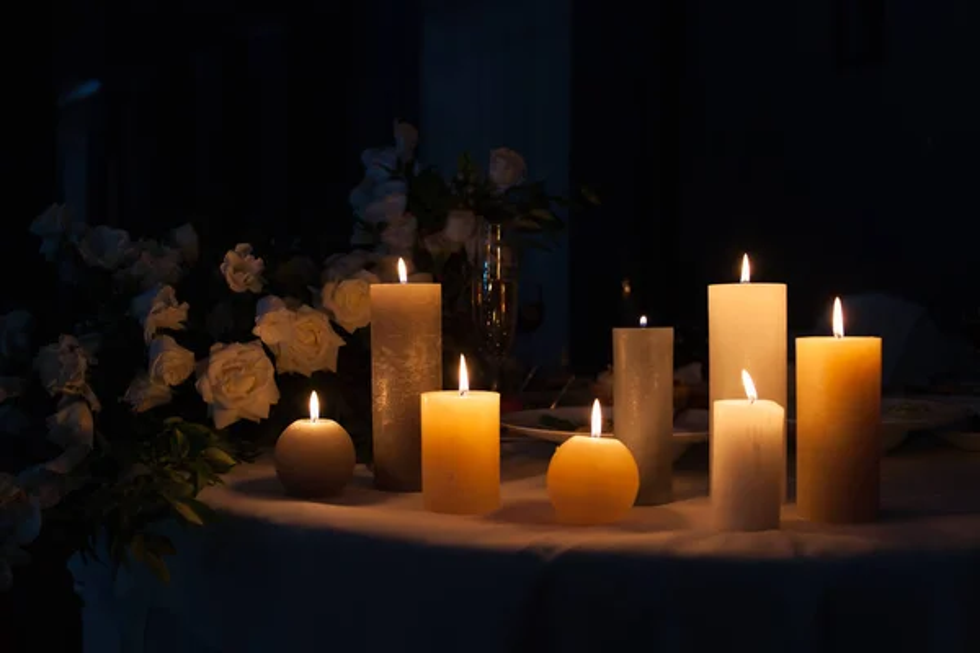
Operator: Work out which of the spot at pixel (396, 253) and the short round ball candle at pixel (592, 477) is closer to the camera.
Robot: the short round ball candle at pixel (592, 477)
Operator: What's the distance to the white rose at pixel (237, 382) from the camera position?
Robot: 1.48 m
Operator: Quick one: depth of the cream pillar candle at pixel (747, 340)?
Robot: 1.38 m
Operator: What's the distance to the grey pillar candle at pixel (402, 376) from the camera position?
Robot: 1.45 m
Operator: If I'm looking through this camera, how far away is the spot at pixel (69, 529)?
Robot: 1.45 m
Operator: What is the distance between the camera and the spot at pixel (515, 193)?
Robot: 1.81 m
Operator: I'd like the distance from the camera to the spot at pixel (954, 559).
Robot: 1.16 m
